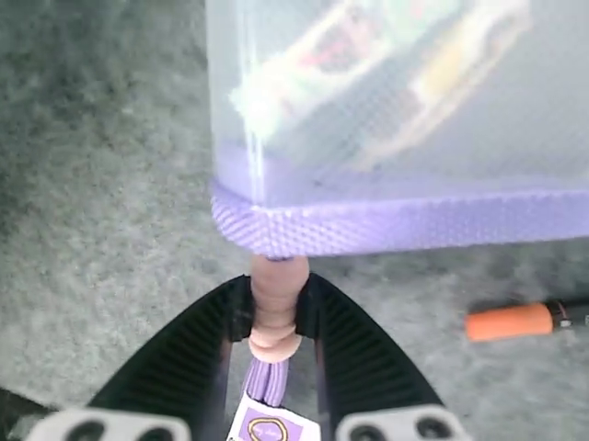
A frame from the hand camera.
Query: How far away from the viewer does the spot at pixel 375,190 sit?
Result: 11.6 centimeters
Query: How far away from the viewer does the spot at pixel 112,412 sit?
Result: 7.3 centimeters
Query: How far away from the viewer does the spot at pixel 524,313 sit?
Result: 14.3 centimeters
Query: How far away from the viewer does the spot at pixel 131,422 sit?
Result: 7.2 centimeters
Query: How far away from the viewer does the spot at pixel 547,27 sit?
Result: 11.2 centimeters
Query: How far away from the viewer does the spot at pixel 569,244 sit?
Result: 13.9 centimeters
